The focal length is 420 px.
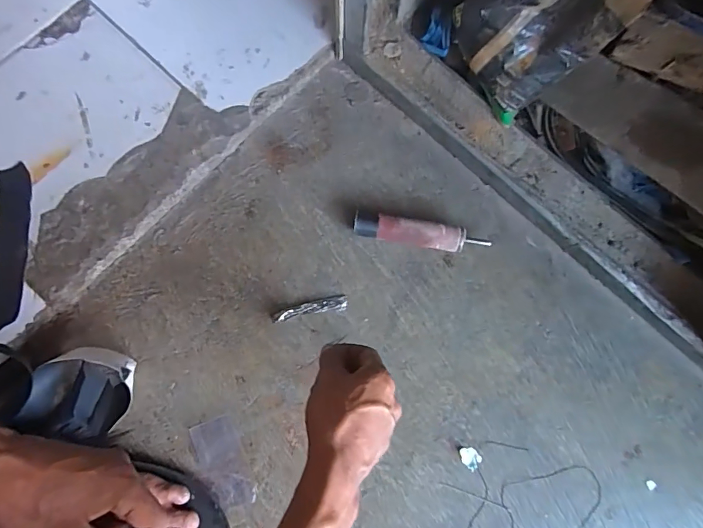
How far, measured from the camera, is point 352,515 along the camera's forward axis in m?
0.298

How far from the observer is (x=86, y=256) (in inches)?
19.93

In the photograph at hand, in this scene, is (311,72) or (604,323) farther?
(311,72)

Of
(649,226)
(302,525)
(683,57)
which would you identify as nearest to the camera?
(302,525)

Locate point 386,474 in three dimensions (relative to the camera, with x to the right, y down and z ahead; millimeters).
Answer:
(40, 240, 477)

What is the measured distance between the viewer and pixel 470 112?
1.785 feet

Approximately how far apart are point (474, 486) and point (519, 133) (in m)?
0.430

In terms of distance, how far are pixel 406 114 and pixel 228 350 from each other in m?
0.380

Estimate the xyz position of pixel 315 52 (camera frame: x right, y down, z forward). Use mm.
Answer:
(-49, -285, 565)

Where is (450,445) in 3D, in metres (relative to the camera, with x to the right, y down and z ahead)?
(0.115, 0.211, 0.485)

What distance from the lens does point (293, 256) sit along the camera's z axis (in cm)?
52.8

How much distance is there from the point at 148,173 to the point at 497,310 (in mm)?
472

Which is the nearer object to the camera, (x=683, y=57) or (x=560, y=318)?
(x=683, y=57)

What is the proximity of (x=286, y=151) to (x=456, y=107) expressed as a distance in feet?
0.765

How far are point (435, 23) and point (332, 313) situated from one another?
0.396m

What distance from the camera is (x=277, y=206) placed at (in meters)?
0.544

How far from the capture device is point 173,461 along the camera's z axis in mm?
473

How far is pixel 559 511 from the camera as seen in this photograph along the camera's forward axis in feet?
1.557

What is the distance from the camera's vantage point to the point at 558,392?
0.499 metres

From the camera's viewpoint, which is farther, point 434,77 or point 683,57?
point 434,77

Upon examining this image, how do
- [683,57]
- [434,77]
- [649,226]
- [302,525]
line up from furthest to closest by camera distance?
[434,77]
[649,226]
[683,57]
[302,525]

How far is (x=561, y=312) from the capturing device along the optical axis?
0.521 metres

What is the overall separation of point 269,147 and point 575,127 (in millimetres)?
388
